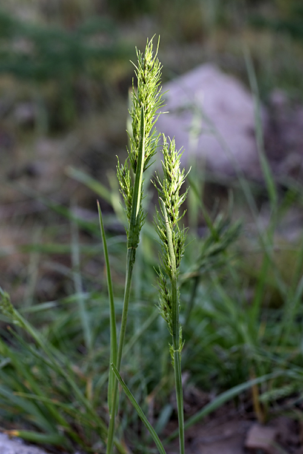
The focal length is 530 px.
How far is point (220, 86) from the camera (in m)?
0.88
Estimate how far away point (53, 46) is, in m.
1.03
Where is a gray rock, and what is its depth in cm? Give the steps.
Location: (211, 119)
Edge pixels: (179, 77), (254, 175)
Span in the image = √((254 - 179)² + (175 - 77)²) = 123 px
Physical span ≈ 19.0 cm
Depth = focal length · physical span / span in the image = 530 · 19.0 / 123 = 81.9 cm
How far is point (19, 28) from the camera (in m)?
0.99
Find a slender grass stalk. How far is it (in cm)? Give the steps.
Location: (111, 312)
Edge pixels: (97, 201), (111, 410)
Span in the image = √((111 - 97)² + (410 - 201)²) = 209 px
Physical span ≈ 10.0 cm
Depth = focal length · physical span / span in the image = 530 · 10.0 / 209 = 25.4 cm
